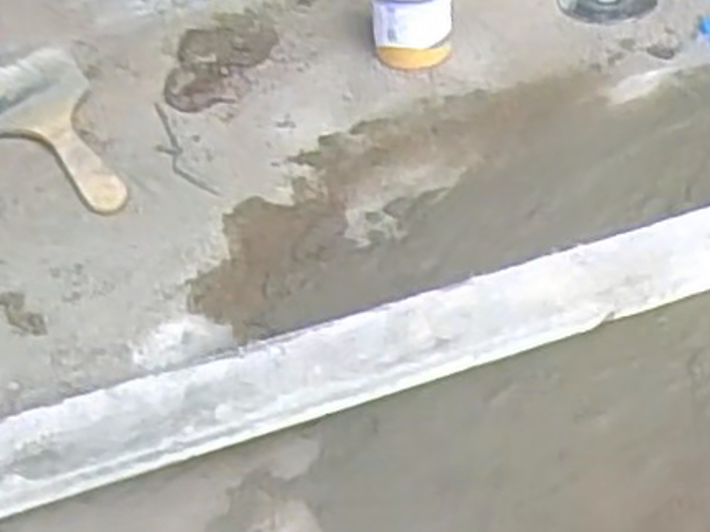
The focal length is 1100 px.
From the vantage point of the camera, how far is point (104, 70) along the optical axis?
938 millimetres

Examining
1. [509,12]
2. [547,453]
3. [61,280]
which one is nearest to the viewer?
[547,453]

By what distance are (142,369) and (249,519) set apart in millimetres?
137

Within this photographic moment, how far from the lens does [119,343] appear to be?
74.7 cm

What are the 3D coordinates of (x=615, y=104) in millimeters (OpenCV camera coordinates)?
(206, -128, 859)

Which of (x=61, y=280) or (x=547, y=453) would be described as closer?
(x=547, y=453)

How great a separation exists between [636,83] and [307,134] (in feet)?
0.878

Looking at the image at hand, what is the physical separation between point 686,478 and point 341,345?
22.5 centimetres

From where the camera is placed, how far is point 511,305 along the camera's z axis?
70.4 centimetres

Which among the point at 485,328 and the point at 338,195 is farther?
the point at 338,195

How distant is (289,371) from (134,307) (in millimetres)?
141

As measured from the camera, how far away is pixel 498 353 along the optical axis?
26.96 inches

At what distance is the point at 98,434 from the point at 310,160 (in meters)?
0.284

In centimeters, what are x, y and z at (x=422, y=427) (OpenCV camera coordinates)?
(4.3, 10.2, 69.1)

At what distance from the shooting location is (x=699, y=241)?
0.736 m

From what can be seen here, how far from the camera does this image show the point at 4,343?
74.7 cm

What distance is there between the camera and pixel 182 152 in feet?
2.811

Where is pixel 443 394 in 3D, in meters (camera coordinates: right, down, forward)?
(0.058, 0.083, 0.710)

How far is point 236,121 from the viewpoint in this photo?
0.881 m

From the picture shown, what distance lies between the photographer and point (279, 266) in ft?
2.556

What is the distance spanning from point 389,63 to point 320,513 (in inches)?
16.29

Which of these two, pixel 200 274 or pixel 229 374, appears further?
pixel 200 274

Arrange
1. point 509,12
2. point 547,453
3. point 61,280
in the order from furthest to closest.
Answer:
point 509,12, point 61,280, point 547,453
